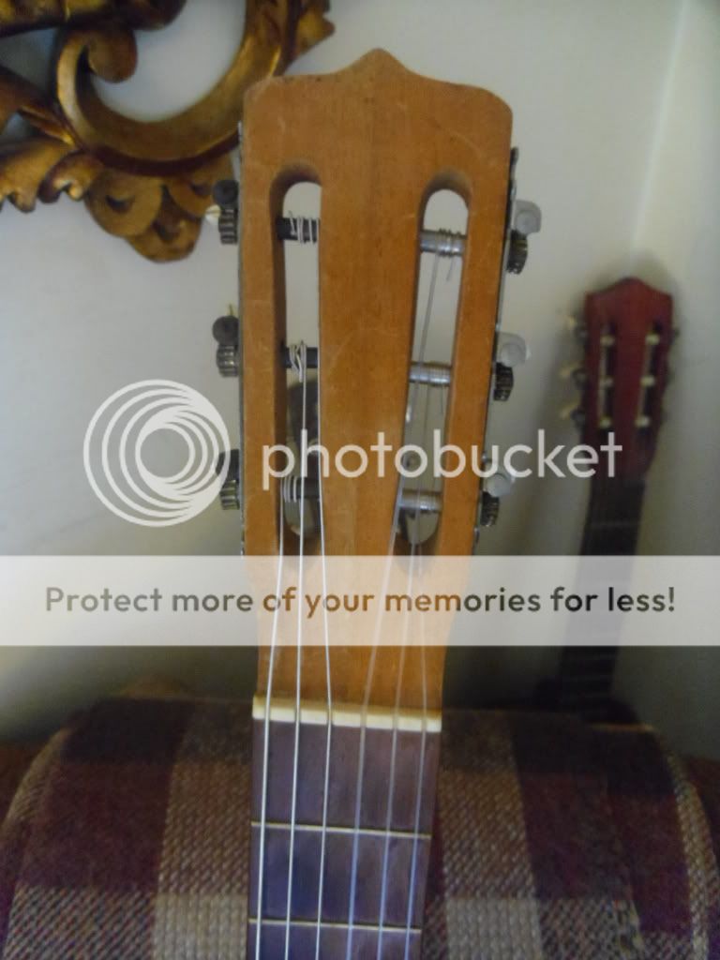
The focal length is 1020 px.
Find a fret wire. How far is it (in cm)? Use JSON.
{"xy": [343, 830], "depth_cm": 30.7}
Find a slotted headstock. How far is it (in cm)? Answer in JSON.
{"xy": [370, 314], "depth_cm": 26.9}
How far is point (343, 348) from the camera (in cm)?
27.2
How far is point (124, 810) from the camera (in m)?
0.34
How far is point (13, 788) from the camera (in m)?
0.35
